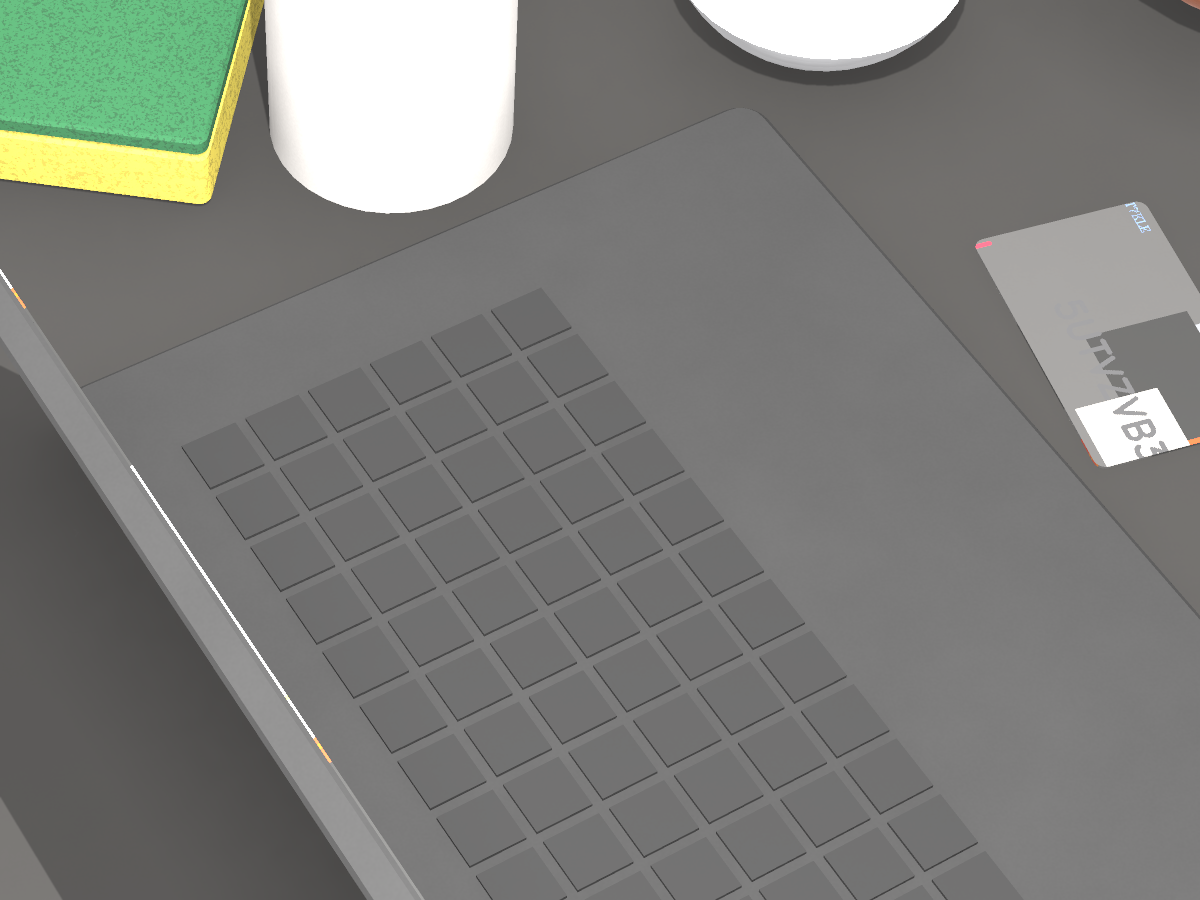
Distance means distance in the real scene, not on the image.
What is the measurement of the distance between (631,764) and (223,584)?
117 mm

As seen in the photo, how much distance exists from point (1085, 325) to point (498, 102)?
176 mm

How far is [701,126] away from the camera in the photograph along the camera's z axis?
100.2 cm

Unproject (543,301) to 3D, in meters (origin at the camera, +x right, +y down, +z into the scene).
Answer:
(-0.015, -0.041, 0.957)

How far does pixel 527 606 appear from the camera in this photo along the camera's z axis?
0.894 metres

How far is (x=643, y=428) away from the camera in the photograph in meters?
0.932

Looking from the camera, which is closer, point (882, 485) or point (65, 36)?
point (882, 485)

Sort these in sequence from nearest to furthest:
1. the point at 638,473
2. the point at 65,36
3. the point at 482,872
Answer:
the point at 482,872 → the point at 638,473 → the point at 65,36

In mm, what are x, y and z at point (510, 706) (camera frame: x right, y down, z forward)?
(-22, 64, 874)

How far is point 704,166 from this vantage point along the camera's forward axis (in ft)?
3.255

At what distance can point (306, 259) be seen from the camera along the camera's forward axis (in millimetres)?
980

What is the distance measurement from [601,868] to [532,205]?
8.54 inches

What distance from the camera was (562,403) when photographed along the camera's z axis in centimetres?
93.6

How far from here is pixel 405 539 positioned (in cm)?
90.6

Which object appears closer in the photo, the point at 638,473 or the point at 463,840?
the point at 463,840

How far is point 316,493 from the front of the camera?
91.3cm

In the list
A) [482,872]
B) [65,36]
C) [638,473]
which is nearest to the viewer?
[482,872]

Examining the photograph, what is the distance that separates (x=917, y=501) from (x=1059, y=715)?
0.074 metres

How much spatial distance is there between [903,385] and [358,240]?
161mm

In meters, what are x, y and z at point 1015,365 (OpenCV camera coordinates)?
(0.115, -0.023, 0.968)

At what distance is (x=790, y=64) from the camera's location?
101.2 centimetres

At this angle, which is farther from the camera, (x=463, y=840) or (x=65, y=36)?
(x=65, y=36)

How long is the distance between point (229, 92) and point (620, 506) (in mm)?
181
